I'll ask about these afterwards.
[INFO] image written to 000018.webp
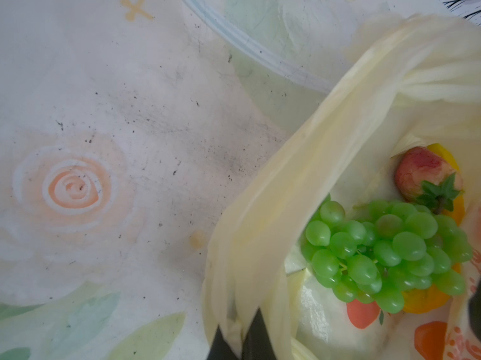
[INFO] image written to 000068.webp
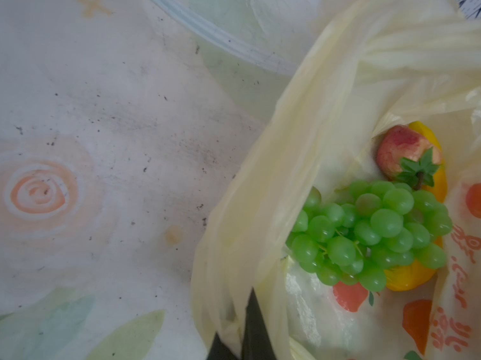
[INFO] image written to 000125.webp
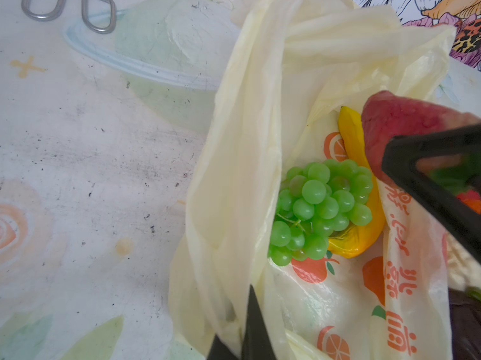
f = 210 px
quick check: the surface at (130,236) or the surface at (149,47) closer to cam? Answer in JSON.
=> {"estimate": "surface at (130,236)"}
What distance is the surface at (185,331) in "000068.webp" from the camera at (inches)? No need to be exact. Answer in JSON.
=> {"estimate_in": 6}
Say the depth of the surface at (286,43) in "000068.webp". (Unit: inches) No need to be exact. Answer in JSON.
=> {"estimate_in": 9}
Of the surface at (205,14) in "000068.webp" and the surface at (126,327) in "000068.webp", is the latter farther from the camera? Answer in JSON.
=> {"estimate": false}
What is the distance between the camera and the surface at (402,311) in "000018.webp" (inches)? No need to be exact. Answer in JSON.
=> {"estimate_in": 8}
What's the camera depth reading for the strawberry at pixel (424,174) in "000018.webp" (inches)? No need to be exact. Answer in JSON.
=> {"estimate_in": 8}
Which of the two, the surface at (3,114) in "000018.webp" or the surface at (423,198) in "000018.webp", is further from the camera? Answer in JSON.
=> {"estimate": "surface at (423,198) in \"000018.webp\""}
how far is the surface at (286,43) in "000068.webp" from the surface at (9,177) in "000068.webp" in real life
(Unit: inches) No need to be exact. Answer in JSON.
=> {"estimate_in": 10}
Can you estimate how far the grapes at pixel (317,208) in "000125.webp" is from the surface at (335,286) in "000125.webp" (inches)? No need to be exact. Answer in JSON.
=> {"estimate_in": 4}
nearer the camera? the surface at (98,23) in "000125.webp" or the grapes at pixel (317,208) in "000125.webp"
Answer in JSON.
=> {"estimate": "grapes at pixel (317,208) in \"000125.webp\""}
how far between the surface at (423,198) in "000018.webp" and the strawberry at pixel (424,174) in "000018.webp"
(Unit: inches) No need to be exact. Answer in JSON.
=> {"estimate_in": 1}
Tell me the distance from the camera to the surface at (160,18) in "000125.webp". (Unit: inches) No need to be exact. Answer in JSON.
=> {"estimate_in": 10}
